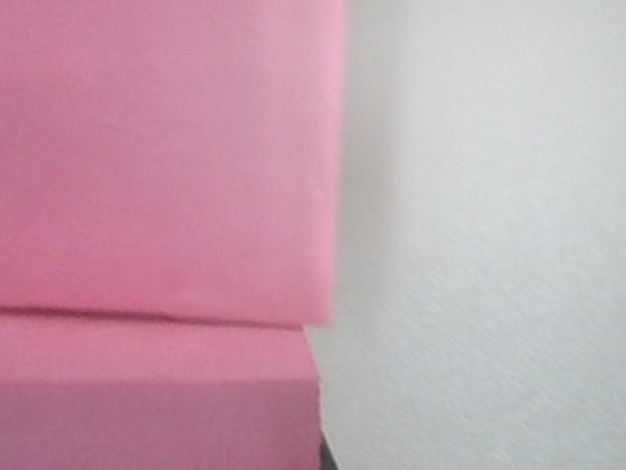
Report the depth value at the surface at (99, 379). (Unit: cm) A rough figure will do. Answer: Approximately 11 centimetres.
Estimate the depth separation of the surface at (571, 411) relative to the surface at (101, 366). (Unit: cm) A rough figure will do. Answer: Approximately 8 centimetres.
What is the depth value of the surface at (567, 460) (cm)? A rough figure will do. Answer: Approximately 20 centimetres.
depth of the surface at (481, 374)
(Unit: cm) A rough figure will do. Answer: Approximately 20 centimetres.
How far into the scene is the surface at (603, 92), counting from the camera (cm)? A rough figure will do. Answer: Approximately 18 centimetres.
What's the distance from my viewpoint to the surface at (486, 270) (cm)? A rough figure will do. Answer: Approximately 19 centimetres.
